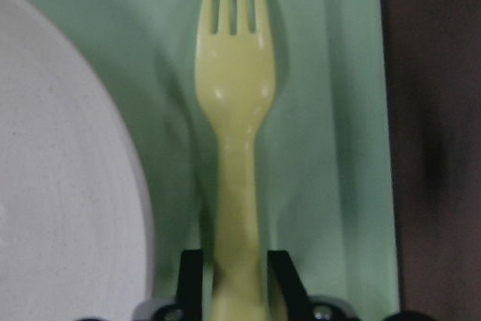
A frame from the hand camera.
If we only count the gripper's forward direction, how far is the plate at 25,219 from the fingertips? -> 0.2 inches
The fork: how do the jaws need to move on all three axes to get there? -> 0.0 inches left, 2.9 inches up, 0.1 inches back
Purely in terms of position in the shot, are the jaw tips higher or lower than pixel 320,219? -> lower
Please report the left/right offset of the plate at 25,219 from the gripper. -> 3.1 inches left
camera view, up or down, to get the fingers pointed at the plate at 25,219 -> up
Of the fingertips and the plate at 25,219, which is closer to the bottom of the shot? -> the fingertips
